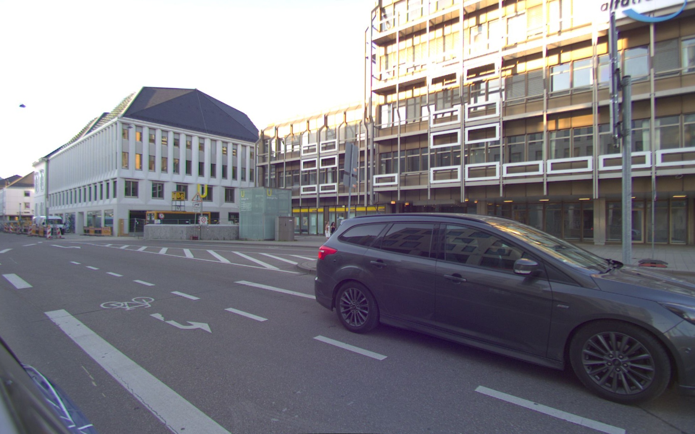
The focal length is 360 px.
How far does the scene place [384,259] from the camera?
421 cm

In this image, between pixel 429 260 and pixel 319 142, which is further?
pixel 319 142

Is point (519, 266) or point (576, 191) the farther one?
point (576, 191)

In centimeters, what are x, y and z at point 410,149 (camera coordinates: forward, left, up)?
(2856, -540, 508)

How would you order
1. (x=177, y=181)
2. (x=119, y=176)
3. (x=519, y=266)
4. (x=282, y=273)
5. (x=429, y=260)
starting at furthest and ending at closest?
(x=177, y=181), (x=119, y=176), (x=282, y=273), (x=429, y=260), (x=519, y=266)

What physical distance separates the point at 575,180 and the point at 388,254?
21181 mm

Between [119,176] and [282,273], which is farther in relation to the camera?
[119,176]

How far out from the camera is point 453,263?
3.69m

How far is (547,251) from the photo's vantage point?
329 cm

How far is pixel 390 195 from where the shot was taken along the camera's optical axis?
29475 mm

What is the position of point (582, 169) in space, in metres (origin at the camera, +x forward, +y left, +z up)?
(21.42, -14.26, 2.68)

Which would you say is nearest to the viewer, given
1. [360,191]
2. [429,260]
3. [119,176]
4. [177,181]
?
[429,260]

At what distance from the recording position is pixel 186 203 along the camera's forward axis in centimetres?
4670

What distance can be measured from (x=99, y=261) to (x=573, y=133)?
25129 millimetres

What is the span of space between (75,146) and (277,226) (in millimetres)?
45042

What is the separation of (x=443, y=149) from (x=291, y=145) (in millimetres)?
18433

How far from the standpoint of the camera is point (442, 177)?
26.8m

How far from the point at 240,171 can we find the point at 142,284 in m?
46.7

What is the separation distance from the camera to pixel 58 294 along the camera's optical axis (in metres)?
6.87

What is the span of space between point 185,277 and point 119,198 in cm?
3880

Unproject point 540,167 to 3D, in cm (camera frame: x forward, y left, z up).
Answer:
(2280, -1251, 295)

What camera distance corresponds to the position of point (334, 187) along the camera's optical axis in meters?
36.6

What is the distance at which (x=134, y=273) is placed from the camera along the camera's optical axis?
9517mm
